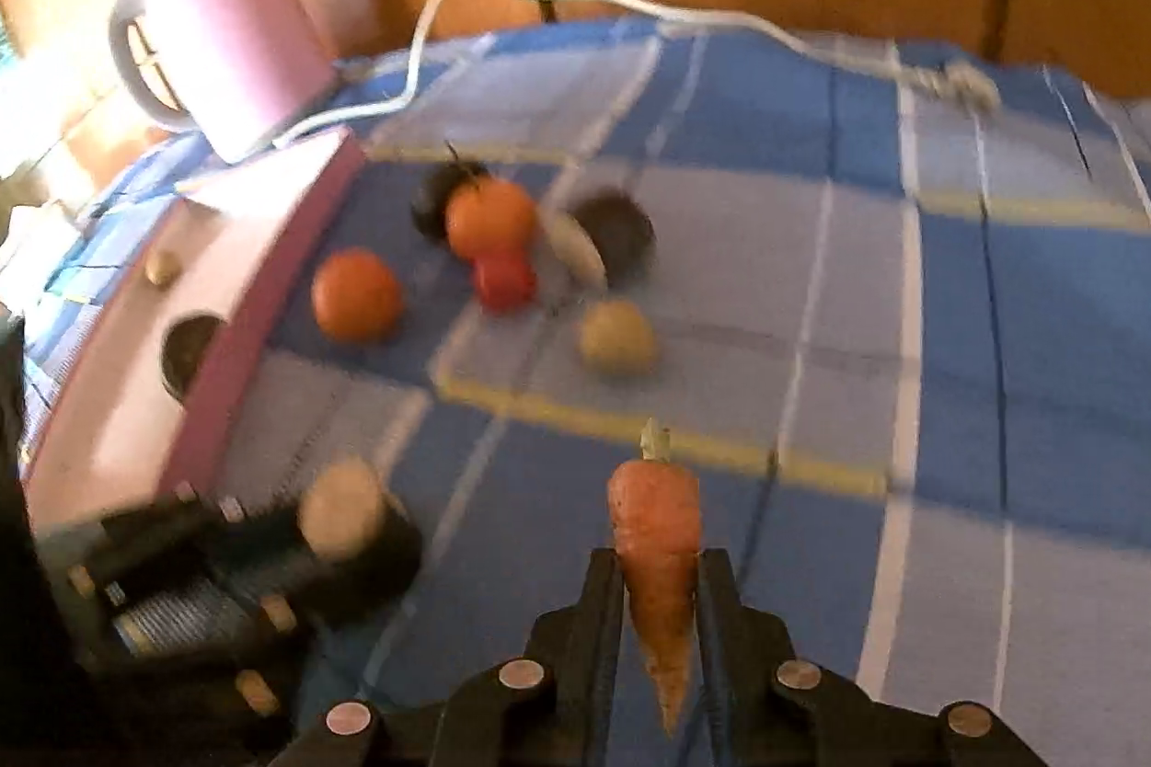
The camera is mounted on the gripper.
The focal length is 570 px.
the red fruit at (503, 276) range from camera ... 20.7 cm
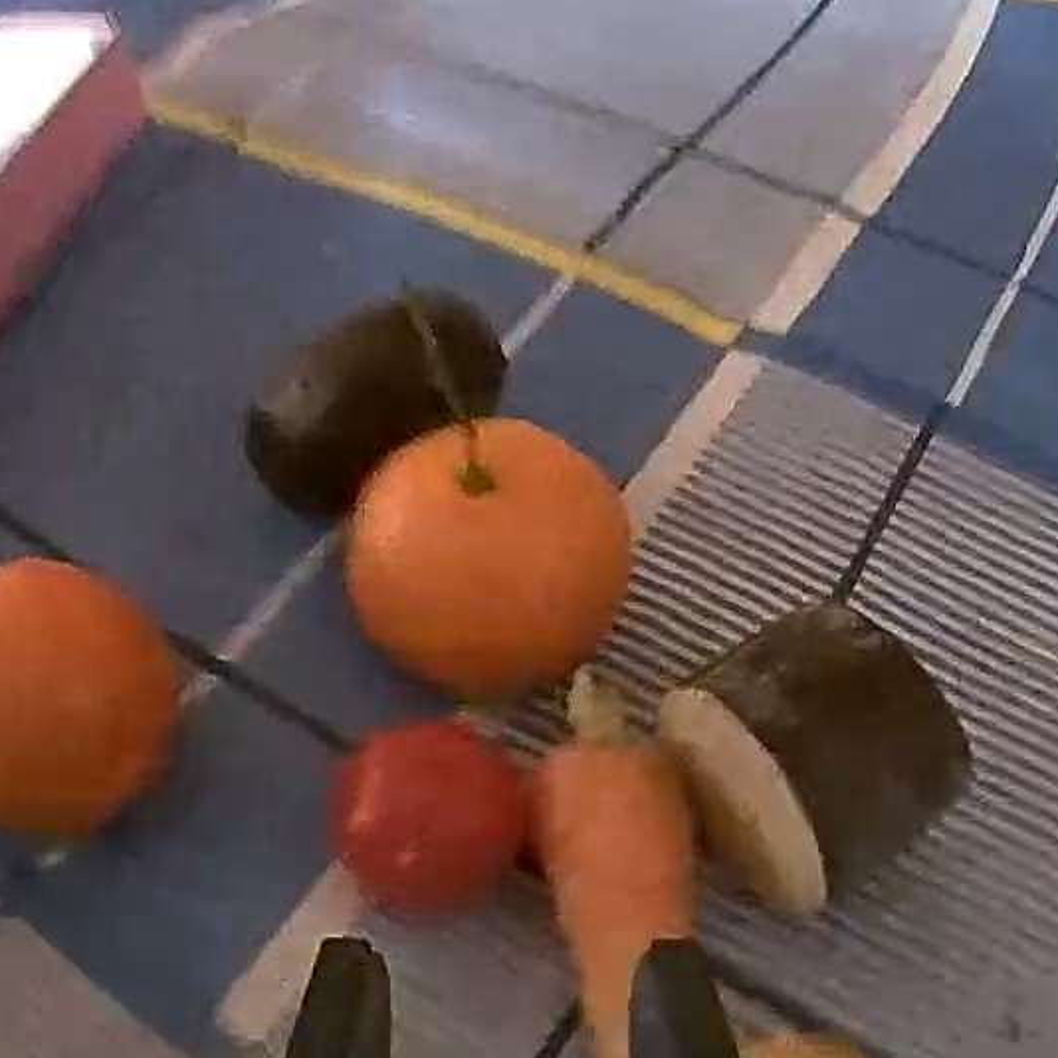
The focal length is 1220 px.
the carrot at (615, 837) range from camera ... 15.1 cm
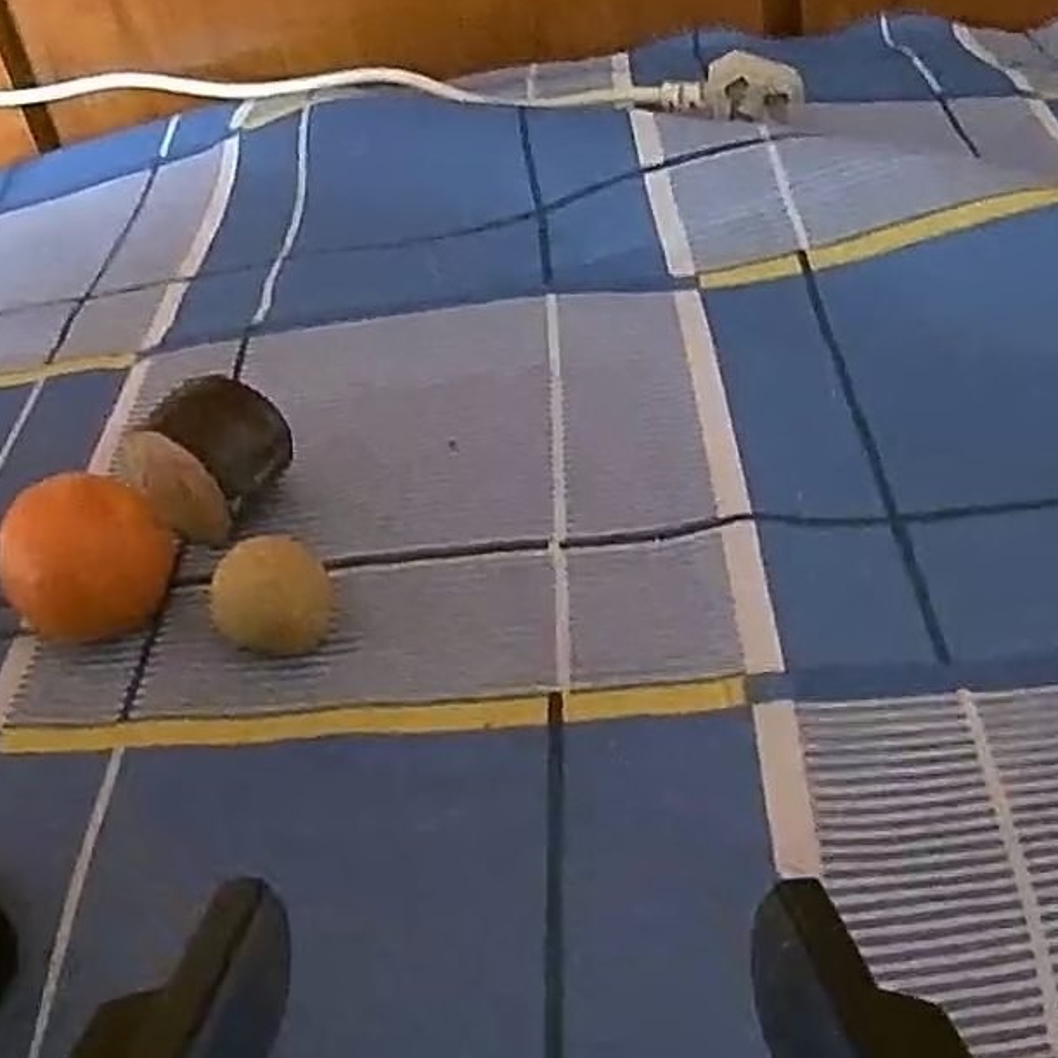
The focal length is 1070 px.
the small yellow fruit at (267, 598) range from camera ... 21.5 cm
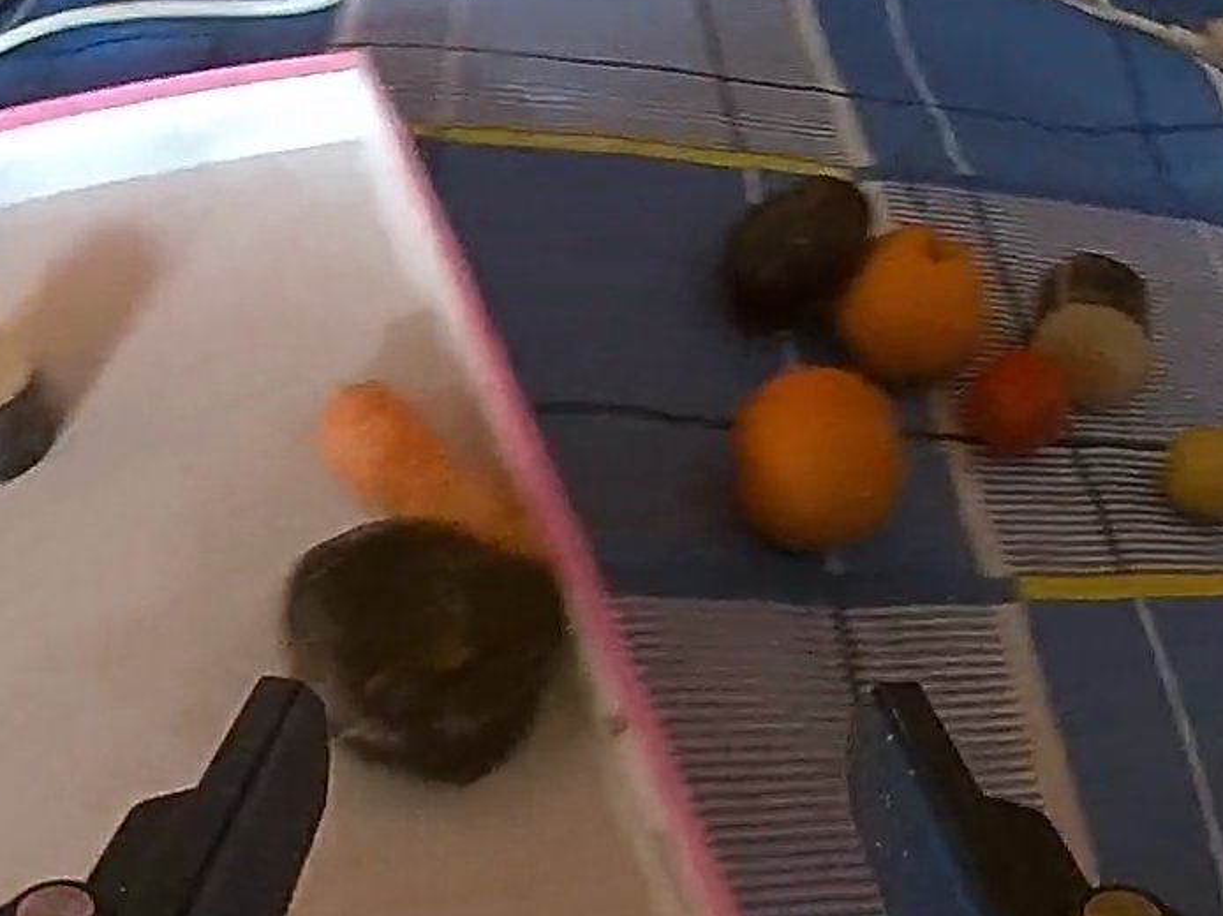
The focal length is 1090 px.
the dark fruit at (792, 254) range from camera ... 26.0 cm
